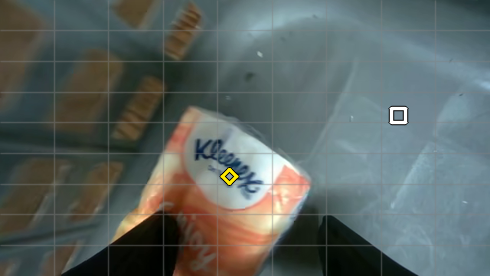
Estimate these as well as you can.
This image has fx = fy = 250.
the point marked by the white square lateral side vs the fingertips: Right
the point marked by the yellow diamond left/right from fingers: Left by 0.004 m
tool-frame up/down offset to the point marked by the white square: Up by 0.037 m
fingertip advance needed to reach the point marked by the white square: 0.021 m
